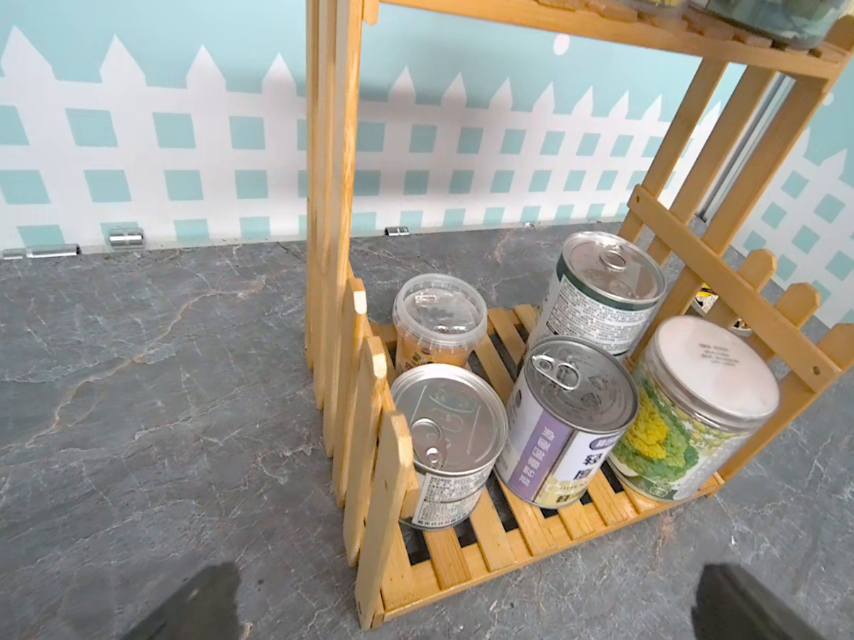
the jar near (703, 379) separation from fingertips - 10 inches
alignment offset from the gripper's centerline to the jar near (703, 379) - right: 6 inches, down: 3 inches
